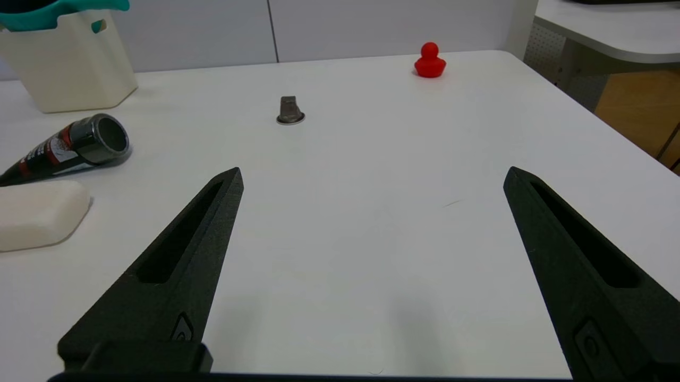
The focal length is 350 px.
Seen from the camera, of the white box at x=69, y=67 and the surface at x=187, y=76 the further one is the surface at x=187, y=76.
The range from the camera to the surface at x=591, y=32 is 64.8 cm.
The distance from the camera to the surface at x=5, y=150 is 42.1 cm.
